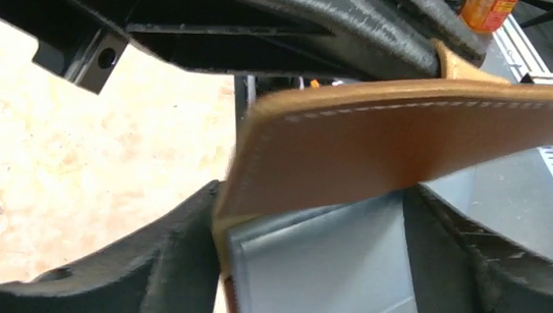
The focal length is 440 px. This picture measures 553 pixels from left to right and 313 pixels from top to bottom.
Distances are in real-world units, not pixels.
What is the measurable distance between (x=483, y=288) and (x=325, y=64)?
0.063 metres

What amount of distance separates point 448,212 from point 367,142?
38mm

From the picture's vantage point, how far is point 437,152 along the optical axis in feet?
0.319

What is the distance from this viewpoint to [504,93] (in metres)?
0.080

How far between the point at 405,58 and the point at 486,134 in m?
0.025

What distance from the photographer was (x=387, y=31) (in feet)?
0.277

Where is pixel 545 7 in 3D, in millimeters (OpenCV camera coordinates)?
(1530, -845, 2325)

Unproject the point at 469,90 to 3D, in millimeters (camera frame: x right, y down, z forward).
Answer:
(36, -12, 79)

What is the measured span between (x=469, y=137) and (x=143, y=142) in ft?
1.809

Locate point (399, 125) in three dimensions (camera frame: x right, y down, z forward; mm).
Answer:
(24, -6, 83)

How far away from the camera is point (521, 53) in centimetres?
83.3

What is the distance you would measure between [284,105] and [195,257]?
5.5 centimetres

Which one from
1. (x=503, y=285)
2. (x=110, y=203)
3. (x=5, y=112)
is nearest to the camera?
(x=503, y=285)

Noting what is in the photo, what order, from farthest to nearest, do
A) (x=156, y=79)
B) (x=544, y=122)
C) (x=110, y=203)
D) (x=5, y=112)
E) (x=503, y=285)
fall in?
1. (x=156, y=79)
2. (x=5, y=112)
3. (x=110, y=203)
4. (x=544, y=122)
5. (x=503, y=285)

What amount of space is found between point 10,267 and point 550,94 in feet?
1.751

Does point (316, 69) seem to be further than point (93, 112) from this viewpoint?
No

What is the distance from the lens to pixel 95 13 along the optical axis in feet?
0.317

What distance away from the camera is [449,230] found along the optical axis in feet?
0.319

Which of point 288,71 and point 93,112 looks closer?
point 288,71

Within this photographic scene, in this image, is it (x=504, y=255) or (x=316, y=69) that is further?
(x=316, y=69)

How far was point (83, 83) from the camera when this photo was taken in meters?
0.120

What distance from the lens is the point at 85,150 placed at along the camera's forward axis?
581 mm

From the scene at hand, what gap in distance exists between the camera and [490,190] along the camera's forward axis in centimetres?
62.2
